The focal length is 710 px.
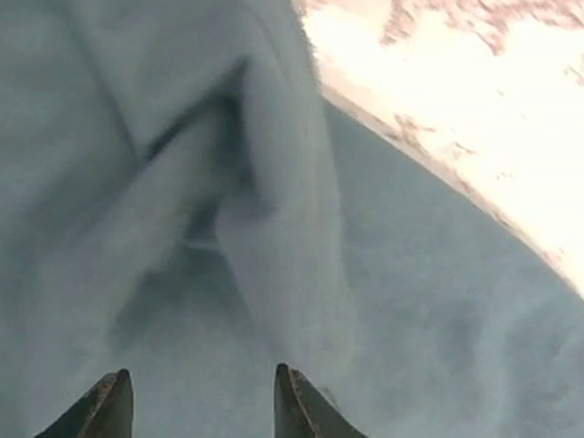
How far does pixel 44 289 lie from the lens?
0.202 metres

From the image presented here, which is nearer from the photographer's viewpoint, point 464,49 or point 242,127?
point 242,127

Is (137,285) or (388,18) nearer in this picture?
(137,285)

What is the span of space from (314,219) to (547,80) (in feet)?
0.308

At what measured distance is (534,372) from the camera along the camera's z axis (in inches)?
8.68

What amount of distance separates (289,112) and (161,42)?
1.44 inches

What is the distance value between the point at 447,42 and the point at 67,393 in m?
0.154

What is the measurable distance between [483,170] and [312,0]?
7.4 centimetres

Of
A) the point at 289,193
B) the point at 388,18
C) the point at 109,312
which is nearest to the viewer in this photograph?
the point at 289,193

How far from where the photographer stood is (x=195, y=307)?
0.202 m

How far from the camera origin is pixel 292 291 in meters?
0.175

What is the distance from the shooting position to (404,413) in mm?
215

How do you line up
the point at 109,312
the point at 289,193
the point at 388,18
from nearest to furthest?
the point at 289,193, the point at 109,312, the point at 388,18

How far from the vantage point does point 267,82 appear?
180mm

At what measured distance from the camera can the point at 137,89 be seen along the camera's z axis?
18.3 cm

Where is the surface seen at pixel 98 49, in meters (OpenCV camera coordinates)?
(-0.050, -0.043, 0.183)

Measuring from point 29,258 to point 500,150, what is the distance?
147mm

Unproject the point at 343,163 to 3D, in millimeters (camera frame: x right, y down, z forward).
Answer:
(14, -15, 204)

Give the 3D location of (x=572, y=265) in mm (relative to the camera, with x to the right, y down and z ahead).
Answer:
(90, 16, 239)

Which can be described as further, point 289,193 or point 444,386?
point 444,386

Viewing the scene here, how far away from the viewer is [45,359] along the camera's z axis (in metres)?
0.200

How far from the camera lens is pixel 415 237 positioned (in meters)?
0.211

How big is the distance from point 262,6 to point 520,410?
0.141 meters
